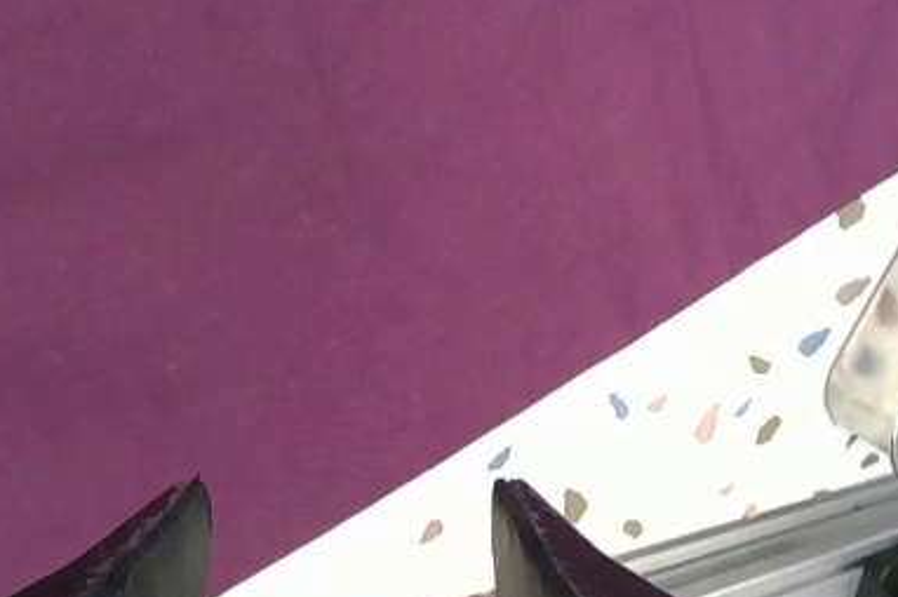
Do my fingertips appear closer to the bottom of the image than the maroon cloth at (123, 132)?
yes

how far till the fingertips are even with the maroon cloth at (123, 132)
10.2 centimetres

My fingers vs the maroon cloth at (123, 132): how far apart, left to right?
left: 5.8 centimetres

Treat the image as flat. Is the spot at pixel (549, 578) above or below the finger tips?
below

